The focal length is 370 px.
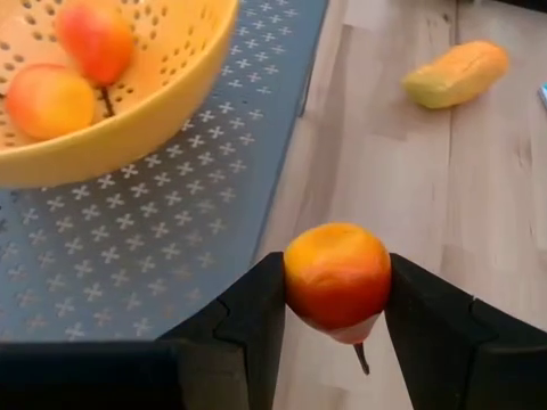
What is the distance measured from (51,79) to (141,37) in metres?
0.054

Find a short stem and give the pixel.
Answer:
(361, 359)

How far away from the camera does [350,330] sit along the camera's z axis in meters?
0.090

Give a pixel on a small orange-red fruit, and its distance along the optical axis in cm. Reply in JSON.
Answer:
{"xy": [335, 277], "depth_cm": 8.3}

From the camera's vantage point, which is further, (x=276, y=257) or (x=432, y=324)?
(x=276, y=257)

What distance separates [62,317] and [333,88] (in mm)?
337

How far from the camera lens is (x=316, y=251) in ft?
0.288

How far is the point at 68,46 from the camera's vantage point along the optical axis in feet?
0.571

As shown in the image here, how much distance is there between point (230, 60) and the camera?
20.4 centimetres

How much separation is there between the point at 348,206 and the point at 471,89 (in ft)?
0.598

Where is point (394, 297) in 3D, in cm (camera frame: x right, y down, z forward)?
(3.0, 2.3, 8.9)

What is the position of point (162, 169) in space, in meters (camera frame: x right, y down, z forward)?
(-0.051, -0.017, 0.176)

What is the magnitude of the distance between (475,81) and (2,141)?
39.1 centimetres

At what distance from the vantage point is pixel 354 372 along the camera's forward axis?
28.1 cm

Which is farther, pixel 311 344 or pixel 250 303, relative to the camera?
pixel 311 344

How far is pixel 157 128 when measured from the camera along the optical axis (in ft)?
0.407

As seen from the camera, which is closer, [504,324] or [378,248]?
[504,324]

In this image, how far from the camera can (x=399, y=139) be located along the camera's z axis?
374mm

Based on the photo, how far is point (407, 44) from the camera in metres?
0.432
